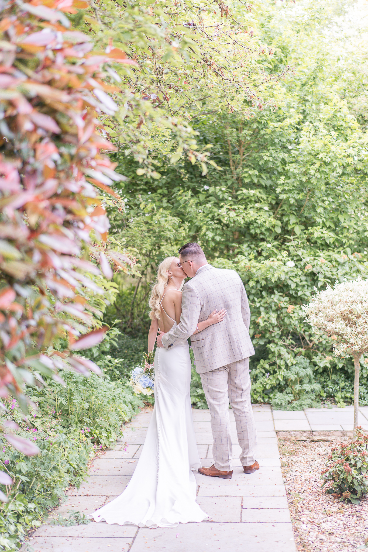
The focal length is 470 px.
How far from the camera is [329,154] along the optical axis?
6.09m

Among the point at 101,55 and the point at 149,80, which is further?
the point at 149,80

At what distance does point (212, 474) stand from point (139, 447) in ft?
3.26

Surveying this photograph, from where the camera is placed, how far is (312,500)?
11.3 feet

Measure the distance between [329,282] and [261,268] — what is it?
0.92m

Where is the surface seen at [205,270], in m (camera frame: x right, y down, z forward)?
(0.19, -0.04, 3.96)

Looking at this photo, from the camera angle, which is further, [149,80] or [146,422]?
[146,422]

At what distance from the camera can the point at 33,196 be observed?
40.2 inches

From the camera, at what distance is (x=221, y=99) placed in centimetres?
516

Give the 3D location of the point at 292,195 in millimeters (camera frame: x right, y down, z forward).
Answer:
(1485, -1107, 6359)

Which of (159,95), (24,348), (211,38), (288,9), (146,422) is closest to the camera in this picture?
(24,348)

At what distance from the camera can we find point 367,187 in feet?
21.6

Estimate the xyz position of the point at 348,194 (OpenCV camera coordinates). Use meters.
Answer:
(2.31, -1.15, 6.53)

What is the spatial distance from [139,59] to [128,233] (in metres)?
3.75

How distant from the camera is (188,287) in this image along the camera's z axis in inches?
148

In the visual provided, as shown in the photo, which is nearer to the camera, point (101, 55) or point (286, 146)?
point (101, 55)

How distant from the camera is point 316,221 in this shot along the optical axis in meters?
6.52

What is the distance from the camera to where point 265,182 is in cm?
659

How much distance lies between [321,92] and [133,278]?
436 centimetres

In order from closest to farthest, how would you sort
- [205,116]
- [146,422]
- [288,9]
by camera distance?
1. [146,422]
2. [205,116]
3. [288,9]

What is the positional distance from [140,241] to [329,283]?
2.68 m

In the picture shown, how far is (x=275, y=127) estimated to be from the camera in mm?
6273

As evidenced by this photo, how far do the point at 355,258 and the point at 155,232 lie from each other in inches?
110
